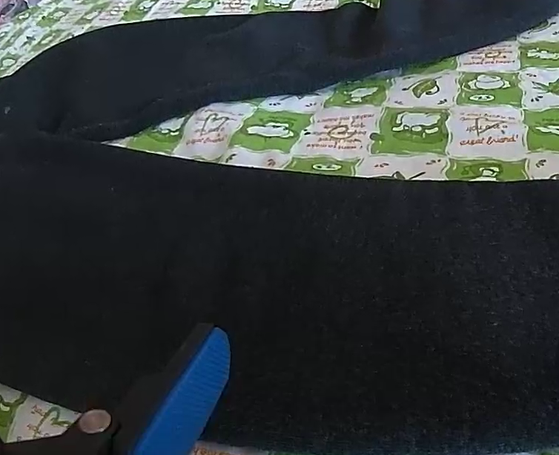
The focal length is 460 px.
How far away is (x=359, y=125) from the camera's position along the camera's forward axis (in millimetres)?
247

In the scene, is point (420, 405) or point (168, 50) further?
point (168, 50)

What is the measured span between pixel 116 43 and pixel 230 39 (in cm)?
10.2

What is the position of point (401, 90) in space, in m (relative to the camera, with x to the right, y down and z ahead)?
(0.073, -0.085, 0.265)

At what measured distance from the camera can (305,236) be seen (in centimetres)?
17.8

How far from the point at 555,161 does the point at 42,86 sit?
0.36m

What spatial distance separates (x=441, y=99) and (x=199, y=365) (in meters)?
0.21

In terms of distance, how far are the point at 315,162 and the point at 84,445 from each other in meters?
0.18

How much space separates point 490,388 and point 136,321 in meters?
0.13

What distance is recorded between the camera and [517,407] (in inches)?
4.34

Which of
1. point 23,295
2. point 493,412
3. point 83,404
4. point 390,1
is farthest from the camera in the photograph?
point 390,1

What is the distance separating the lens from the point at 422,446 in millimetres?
113

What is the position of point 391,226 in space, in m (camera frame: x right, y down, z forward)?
(0.042, 0.000, 0.170)

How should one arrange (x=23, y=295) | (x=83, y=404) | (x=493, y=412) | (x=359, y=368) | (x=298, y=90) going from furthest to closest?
(x=298, y=90), (x=23, y=295), (x=83, y=404), (x=359, y=368), (x=493, y=412)

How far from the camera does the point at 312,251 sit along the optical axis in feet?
0.57

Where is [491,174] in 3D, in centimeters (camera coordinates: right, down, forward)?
(9.6, -2.4, 19.1)

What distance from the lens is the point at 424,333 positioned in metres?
0.14

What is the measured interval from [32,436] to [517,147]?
0.26m

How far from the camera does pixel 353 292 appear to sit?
6.11 inches

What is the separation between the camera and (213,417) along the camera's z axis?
139 millimetres

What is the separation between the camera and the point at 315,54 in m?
0.30

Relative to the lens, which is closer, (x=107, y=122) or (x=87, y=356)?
(x=87, y=356)
